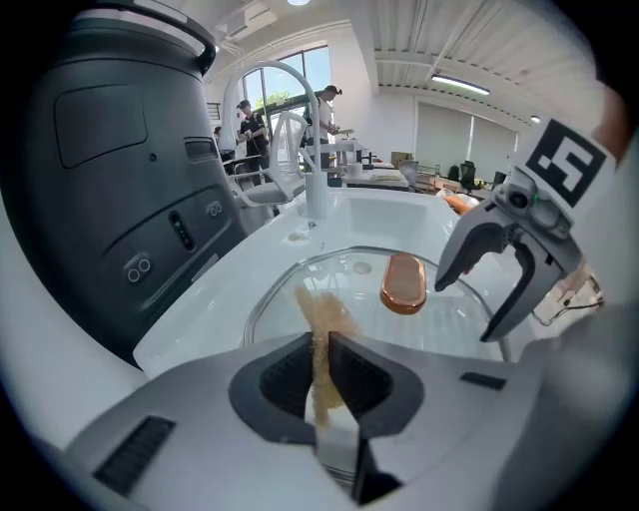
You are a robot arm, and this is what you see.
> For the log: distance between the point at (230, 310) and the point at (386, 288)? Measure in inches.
7.1 inches
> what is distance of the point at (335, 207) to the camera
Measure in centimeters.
45.9 centimeters
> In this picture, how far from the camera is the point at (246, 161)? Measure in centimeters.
220.8 centimeters
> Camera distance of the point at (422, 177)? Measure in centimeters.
366.7 centimeters
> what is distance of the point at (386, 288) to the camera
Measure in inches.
4.2 inches
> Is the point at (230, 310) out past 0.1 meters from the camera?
yep
